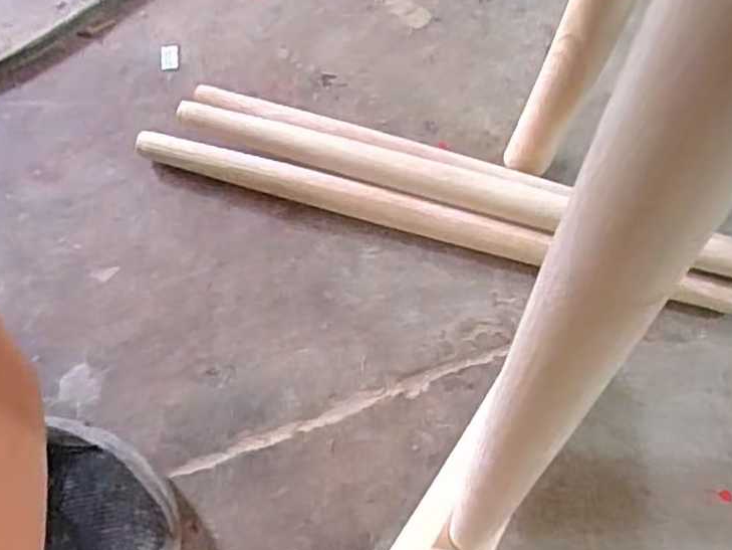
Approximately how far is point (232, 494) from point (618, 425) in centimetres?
24.1

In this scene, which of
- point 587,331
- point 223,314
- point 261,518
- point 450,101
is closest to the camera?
point 587,331

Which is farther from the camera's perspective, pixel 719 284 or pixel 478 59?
pixel 478 59

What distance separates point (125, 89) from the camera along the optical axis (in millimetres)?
559

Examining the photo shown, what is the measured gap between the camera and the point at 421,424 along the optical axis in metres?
0.442

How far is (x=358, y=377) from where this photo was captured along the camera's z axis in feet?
1.500

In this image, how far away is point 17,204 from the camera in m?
0.513

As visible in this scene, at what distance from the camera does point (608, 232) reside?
12.4 cm

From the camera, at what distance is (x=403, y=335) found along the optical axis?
468 mm

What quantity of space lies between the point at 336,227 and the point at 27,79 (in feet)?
0.908

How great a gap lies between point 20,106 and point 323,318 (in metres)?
0.294

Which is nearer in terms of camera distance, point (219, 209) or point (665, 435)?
point (665, 435)

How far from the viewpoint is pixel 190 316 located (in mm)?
477

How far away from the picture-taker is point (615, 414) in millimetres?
442

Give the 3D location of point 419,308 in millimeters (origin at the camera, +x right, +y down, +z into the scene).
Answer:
(36, 22, 475)

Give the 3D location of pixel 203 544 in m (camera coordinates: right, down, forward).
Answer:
(-0.095, 0.157, 0.414)

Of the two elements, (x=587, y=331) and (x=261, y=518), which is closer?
(x=587, y=331)

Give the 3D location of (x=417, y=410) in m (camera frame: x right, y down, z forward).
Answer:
(0.032, 0.085, 0.445)

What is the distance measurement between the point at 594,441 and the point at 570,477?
28mm

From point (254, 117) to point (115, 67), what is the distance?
0.145m

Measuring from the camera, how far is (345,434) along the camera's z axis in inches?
17.33

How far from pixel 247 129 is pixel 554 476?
0.305m

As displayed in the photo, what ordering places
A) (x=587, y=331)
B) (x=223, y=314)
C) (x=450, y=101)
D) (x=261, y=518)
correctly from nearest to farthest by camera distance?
(x=587, y=331) → (x=261, y=518) → (x=223, y=314) → (x=450, y=101)
